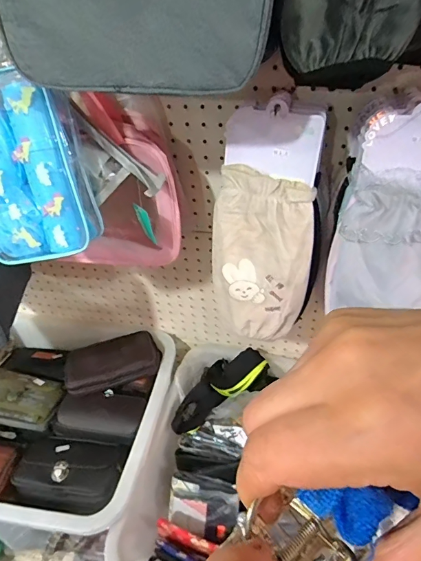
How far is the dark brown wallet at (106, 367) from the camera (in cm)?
80.8
